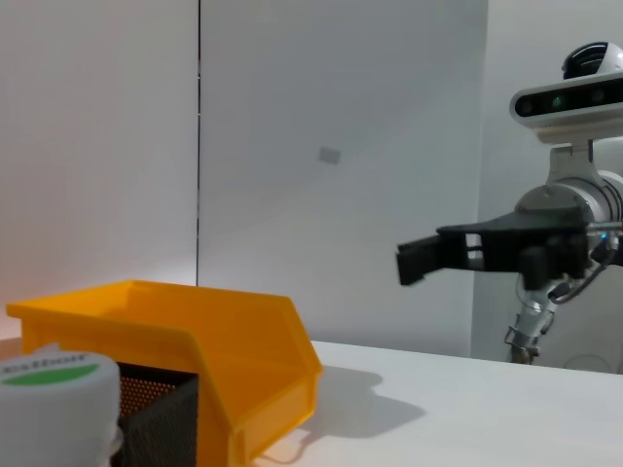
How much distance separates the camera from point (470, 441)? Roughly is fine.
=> 0.51 metres
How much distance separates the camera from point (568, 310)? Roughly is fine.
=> 2.49 metres
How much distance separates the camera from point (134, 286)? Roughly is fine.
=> 0.58 metres
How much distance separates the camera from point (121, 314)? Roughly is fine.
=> 0.58 metres
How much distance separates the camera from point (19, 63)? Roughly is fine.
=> 0.54 metres
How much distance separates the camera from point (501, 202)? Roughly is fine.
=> 2.61 metres
